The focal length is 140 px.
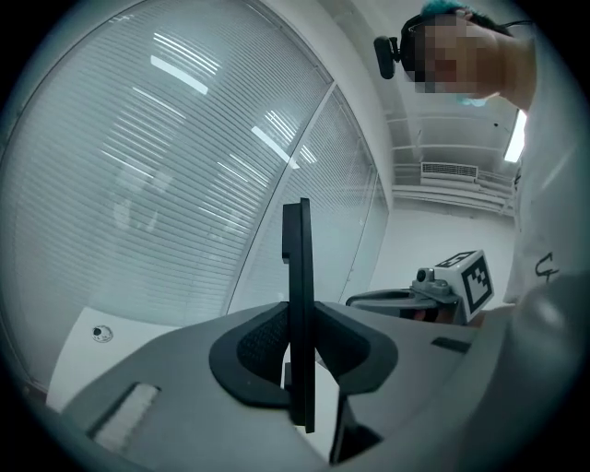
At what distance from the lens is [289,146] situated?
0.588 metres

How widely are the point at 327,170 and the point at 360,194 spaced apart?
0.560 metres

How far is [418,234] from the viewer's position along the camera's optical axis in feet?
6.354

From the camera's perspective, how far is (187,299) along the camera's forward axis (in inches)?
15.86

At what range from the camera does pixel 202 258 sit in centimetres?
43.0

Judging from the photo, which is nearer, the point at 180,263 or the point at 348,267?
the point at 180,263

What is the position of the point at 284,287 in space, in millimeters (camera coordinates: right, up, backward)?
(-65, -283, -733)

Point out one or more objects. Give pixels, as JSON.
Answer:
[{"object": "flat black plastic telephone handset", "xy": [297, 276]}]

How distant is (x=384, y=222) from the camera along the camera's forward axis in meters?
2.066

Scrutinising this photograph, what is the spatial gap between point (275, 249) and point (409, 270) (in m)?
2.266

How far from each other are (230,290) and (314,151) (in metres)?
0.815

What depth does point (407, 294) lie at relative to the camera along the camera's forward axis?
17.6cm

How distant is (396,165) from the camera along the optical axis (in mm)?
2066

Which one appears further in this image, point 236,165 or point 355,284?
point 355,284

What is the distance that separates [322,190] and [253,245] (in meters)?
0.534

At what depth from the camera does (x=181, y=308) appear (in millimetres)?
386

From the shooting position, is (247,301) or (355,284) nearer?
(247,301)

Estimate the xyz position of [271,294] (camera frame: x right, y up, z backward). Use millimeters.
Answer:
(-128, -304, -678)
